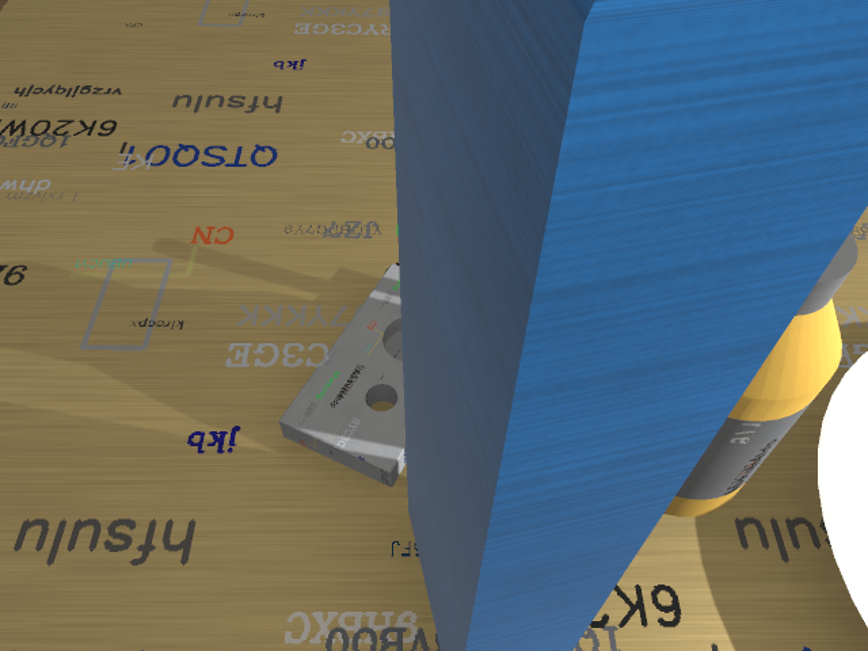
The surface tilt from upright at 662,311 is 0 degrees.
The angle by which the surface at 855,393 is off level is 41 degrees.
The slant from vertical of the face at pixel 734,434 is 0 degrees.
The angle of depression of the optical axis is 52 degrees.
